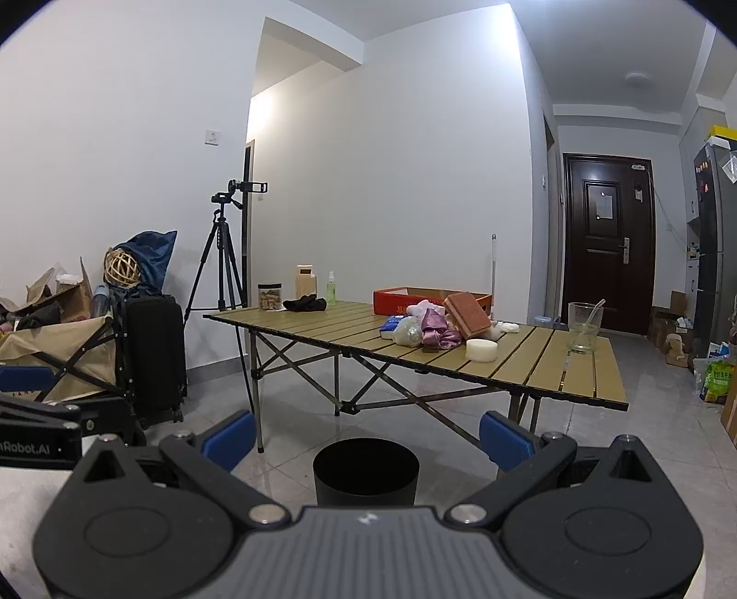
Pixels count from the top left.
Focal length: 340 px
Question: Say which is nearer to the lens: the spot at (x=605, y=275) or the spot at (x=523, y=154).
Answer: The spot at (x=523, y=154).

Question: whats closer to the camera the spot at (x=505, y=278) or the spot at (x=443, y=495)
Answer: The spot at (x=443, y=495).

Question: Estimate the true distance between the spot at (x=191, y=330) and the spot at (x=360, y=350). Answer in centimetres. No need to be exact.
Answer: 142 cm.

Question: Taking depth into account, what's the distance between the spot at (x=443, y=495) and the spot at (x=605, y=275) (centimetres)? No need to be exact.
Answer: 380 cm.

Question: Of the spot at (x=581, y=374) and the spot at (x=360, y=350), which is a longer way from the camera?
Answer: The spot at (x=360, y=350).

